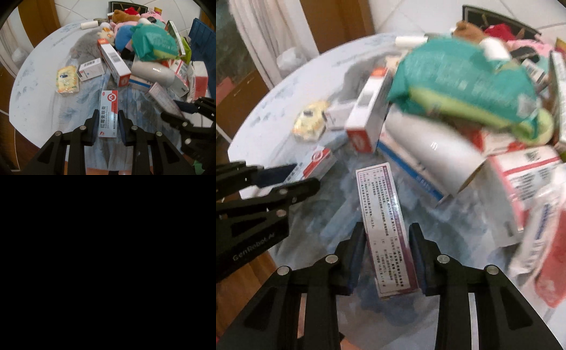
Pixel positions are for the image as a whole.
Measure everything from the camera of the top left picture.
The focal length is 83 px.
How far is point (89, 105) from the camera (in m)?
0.174
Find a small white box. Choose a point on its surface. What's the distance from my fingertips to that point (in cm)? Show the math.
Where the fingertips would meet: pixel (107, 112), depth ≈ 13.1 cm
Small white box: pixel (91, 69), depth ≈ 18.0 cm
Ahead = object depth - fingertip depth = 18.0 - 13.1 = 4.9 cm
Right of the fingertips ≈ -3.7 cm
Down from the fingertips ≈ -8.3 cm
Distance = √(ahead² + right² + down²) = √(4.9² + (-3.7)² + (-8.3)²) = 10.3 cm
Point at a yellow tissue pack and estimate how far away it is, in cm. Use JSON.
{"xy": [67, 79], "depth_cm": 18.8}
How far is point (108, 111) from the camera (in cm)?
11.3
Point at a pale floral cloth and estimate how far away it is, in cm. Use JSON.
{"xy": [40, 94], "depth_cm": 19.4}
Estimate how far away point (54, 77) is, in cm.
22.1
